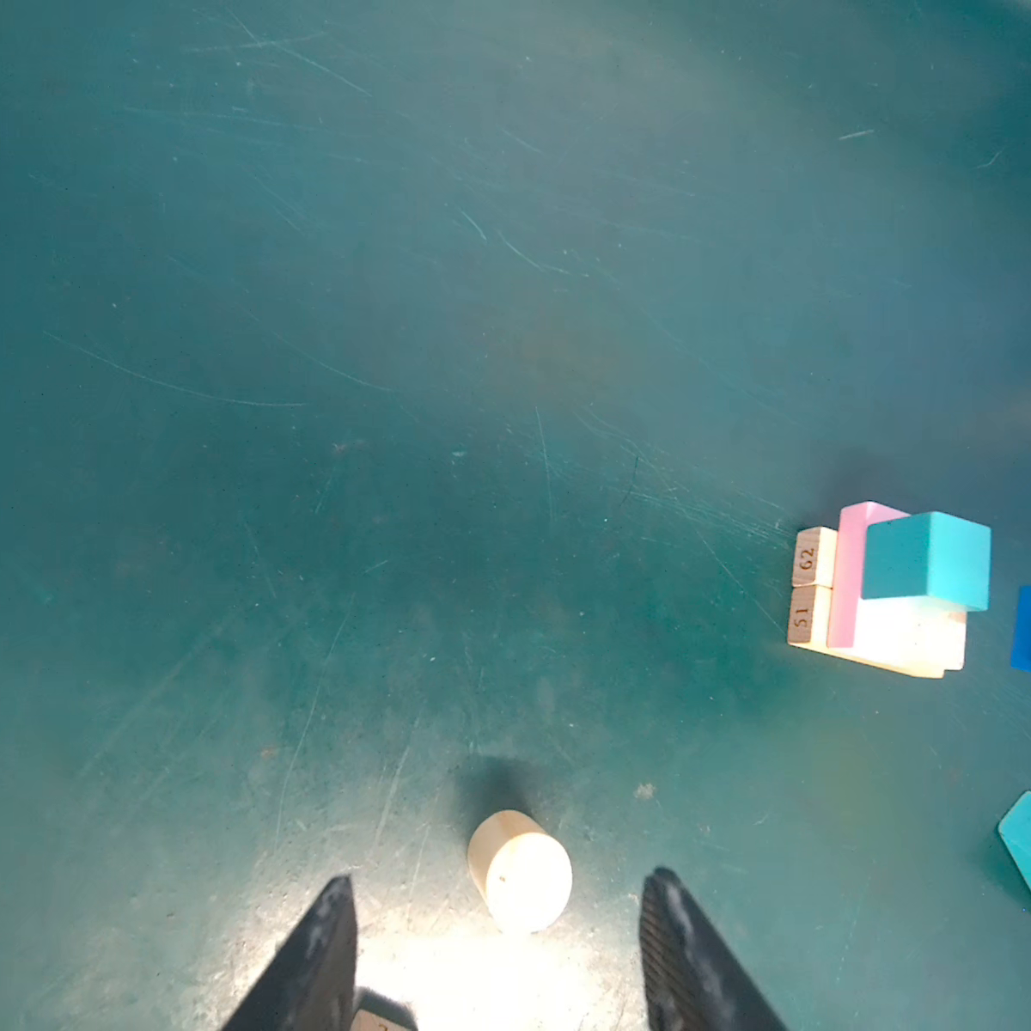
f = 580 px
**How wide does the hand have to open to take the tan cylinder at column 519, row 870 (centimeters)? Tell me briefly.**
Around 3.1 centimeters, I'd say.

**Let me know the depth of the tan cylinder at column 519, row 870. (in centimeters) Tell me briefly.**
Somewhere near 19.1 centimeters.

